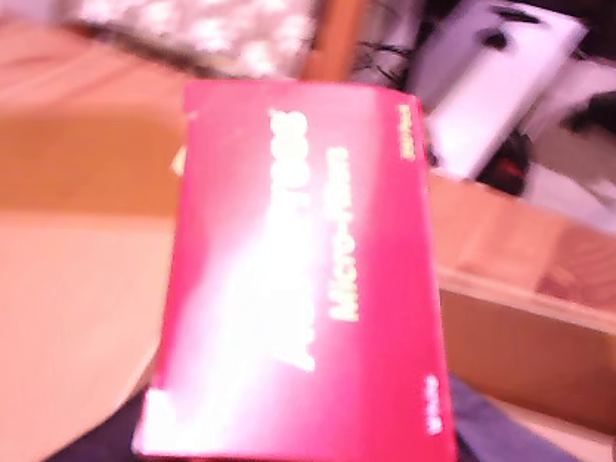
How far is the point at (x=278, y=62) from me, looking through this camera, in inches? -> 25.1 inches.
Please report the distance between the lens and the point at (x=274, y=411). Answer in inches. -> 3.0 inches.
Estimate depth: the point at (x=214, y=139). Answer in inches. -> 3.7 inches.
